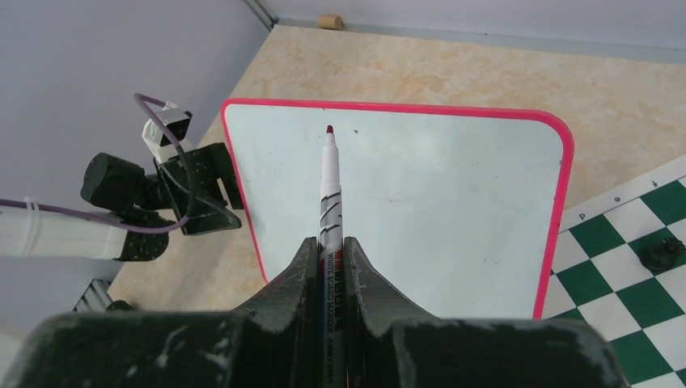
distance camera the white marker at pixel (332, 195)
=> It's 13.7cm away.
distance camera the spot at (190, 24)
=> It's 72.9cm away.
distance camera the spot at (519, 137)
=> It's 22.8cm away.
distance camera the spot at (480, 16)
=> It's 52.1cm away.
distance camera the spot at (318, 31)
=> It's 72.9cm away.
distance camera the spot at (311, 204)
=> It's 37.7cm away.
